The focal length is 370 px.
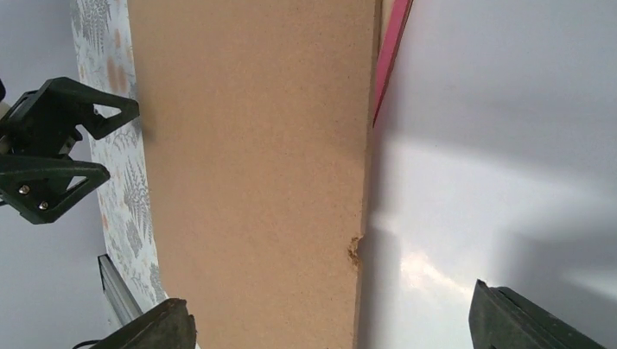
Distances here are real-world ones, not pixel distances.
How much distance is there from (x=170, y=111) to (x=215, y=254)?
0.114 metres

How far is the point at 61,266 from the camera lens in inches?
27.65

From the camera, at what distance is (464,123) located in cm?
11.3

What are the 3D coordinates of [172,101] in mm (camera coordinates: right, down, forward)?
(-101, -54, 280)

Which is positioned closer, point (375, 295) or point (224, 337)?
point (375, 295)

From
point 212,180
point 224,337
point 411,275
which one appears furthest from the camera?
point 224,337

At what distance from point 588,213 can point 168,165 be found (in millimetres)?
285

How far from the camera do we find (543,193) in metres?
0.098

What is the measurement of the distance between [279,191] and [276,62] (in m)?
0.058

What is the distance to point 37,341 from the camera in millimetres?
711

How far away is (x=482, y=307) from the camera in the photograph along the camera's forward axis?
3.36 inches

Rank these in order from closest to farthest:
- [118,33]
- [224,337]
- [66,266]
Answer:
[224,337] → [118,33] → [66,266]

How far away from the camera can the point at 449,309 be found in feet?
0.415

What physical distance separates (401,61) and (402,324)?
0.101 meters

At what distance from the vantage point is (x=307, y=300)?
17.5 cm

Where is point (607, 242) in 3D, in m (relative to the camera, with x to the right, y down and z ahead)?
(0.074, 0.017, 0.088)

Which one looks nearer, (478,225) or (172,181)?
(478,225)

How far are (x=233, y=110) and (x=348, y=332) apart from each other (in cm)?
12.5

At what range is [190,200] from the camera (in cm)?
27.6

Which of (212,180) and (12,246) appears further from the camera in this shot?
(12,246)

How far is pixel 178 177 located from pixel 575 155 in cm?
26.1

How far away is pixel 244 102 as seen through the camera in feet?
0.630

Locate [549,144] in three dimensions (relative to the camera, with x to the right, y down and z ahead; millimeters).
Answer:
(64, -8, 95)
